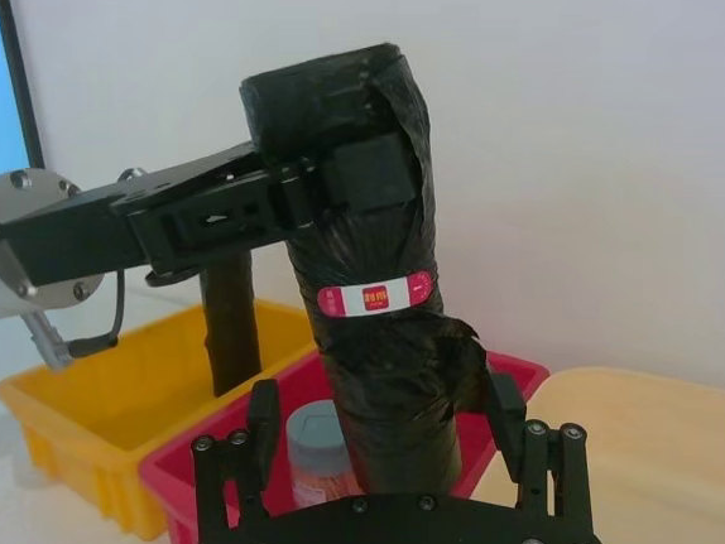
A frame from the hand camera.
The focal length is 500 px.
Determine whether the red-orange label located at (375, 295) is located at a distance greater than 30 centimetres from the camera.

No.

